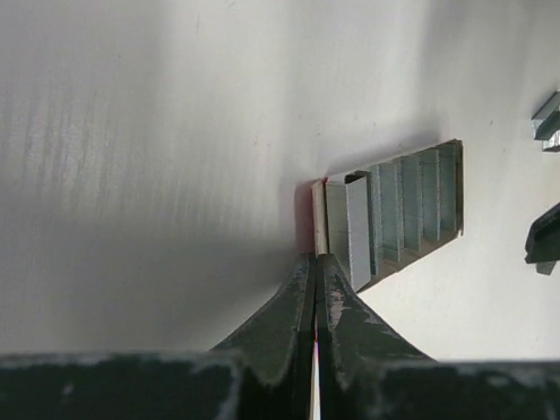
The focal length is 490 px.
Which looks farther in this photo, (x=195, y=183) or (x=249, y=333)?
(x=195, y=183)

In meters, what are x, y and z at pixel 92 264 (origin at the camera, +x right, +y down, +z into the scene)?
(-0.041, 0.012, 0.110)

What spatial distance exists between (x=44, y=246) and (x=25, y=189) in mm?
12

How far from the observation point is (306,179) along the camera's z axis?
147 millimetres

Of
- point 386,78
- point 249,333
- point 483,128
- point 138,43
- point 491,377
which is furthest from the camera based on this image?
point 483,128

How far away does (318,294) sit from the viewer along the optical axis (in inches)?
4.27

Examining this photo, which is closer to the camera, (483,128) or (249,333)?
(249,333)

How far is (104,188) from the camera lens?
4.29 inches

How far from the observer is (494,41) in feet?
0.683

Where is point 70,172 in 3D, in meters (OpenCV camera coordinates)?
(-0.043, -0.008, 0.104)

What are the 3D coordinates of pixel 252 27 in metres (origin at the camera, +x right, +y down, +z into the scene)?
(-0.007, -0.047, 0.126)

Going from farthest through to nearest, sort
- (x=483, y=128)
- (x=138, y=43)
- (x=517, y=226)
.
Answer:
(x=517, y=226), (x=483, y=128), (x=138, y=43)

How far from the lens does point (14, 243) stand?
0.100 m

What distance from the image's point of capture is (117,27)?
0.105 m

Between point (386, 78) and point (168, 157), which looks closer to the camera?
point (168, 157)

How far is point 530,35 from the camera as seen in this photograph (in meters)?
0.229

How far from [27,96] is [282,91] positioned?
0.063 metres

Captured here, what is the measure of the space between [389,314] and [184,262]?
0.095m

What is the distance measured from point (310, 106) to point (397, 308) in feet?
0.300

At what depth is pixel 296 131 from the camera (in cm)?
14.1

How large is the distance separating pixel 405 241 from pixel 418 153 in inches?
1.27

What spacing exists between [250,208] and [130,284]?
0.037 metres

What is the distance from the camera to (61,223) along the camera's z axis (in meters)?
0.105
